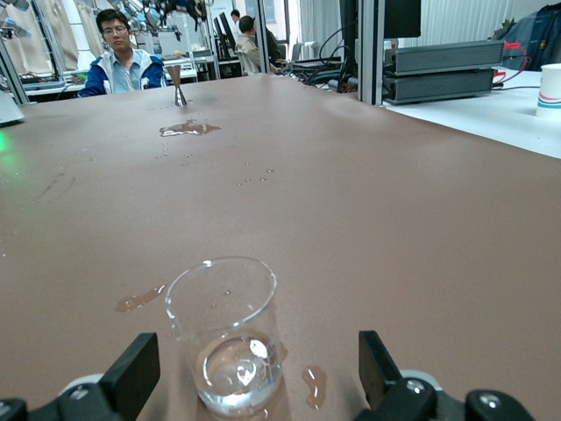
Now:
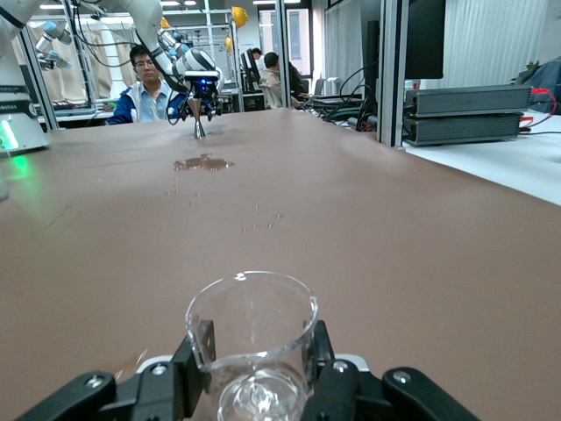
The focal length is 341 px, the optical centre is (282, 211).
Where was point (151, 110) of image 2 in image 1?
[125, 81]
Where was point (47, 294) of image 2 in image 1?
[61, 248]
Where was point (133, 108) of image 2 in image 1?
[106, 79]
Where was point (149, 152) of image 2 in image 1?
[131, 121]
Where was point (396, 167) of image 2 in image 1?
[378, 123]
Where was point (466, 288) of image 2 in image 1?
[444, 218]
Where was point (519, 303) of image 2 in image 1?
[488, 227]
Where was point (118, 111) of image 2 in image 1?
[90, 83]
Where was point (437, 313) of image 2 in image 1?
[419, 239]
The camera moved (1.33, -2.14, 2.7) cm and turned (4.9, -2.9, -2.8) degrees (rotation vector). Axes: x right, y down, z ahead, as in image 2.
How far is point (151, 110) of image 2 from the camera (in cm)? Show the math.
In image 1: (125, 81)
Lens distortion: small
Without the rotation = (125, 81) rotated by (-4.9, 2.9, 2.8) degrees = (155, 109)
Parallax in x = 155 - 151 = 4 px, too small to triangulate
Depth by eye ~ 236.1 cm
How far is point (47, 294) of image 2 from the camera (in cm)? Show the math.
In image 1: (61, 248)
Lens distortion: small
Without the rotation = (61, 248) rotated by (-4.9, 2.9, 2.8) degrees = (80, 266)
Parallax in x = 80 - 47 = 33 px
Pixels from centre = 80 - 282 = -202 px
Depth = (focal length * move right - pixels from centre * move ahead) / parallax = (341 * 1.33 - (-202) * 2.7) / 33 = (453.53 - (-545.4)) / 33 = 998.93 / 33 = 30.3 cm
